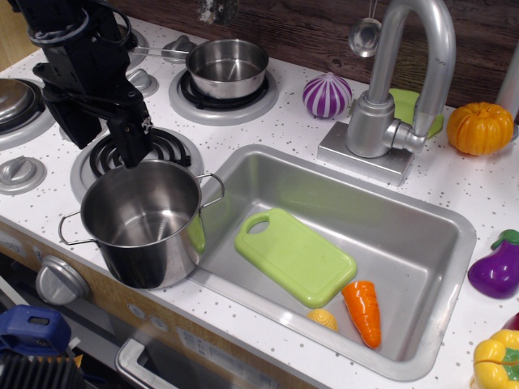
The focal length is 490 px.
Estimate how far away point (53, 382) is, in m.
0.205
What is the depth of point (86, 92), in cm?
33.7
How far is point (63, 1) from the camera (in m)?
0.293
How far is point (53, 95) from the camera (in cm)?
36.7
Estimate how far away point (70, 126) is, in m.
0.386
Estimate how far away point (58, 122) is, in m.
0.385
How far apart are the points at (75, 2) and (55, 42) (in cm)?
2.9
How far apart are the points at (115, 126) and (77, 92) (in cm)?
3.5
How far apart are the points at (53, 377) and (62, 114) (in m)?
0.201
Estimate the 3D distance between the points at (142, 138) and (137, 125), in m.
0.035
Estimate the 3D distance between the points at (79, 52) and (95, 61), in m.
0.015
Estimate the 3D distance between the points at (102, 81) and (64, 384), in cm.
21.3
